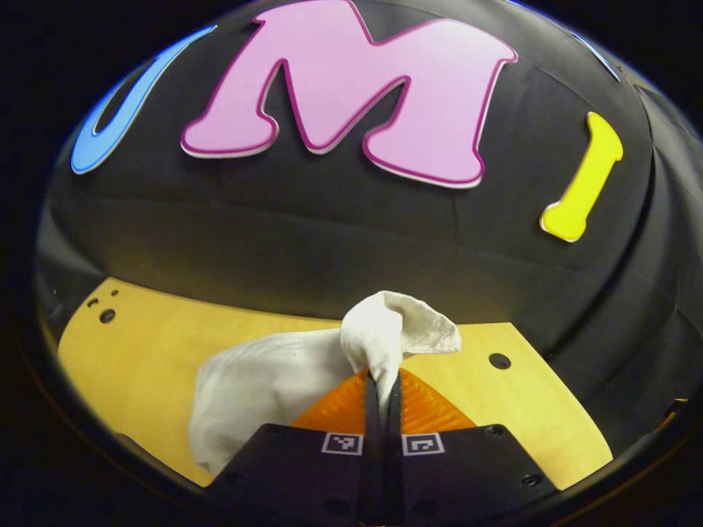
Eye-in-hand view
- the surface at (577, 204) z-depth: 22.8 centimetres
- further back: the surface at (356, 293) or the surface at (510, 114): The surface at (356, 293)
- the surface at (289, 291) z distance from camera: 37.2 centimetres
- the surface at (350, 225) range from camera: 27.8 centimetres
- the surface at (277, 127) depth: 19.5 centimetres
- measured depth of the surface at (240, 310): 43.9 centimetres
